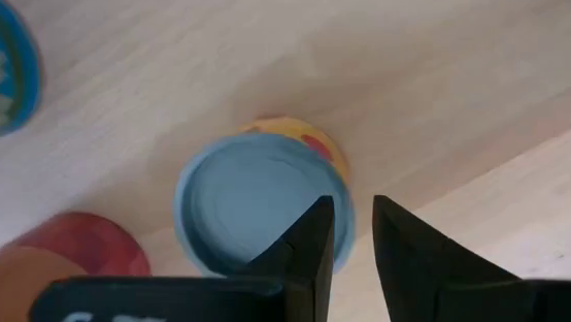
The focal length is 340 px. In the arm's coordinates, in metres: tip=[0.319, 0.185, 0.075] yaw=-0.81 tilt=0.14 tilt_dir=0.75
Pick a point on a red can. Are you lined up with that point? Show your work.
Red can: at (81, 255)
Spot straight below the gripper: (344, 178)
Gap right in the image: about -0.107 m
Gap up in the image: about -0.028 m
Image right, in the arm's axes = (cos(yaw), sin(yaw)) = (cos(-0.81), sin(-0.81)) = (0.689, -0.724)
Image up, in the arm's axes = (-sin(yaw), cos(yaw)) = (0.724, 0.689)
Move = gap right * image right + gap up * image up = -0.107 * (0.689, -0.724) + (-0.028) * (0.724, 0.689) = (-0.094, 0.058) m
Goal = tip + move = (0.319, 0.185) + (-0.094, 0.058) = (0.225, 0.243) m
Distance to move = sqrt((-0.094)^2 + 0.058^2) = 0.110 m
Lined up (within 0.02 m)? 0.110 >= 0.02, so no
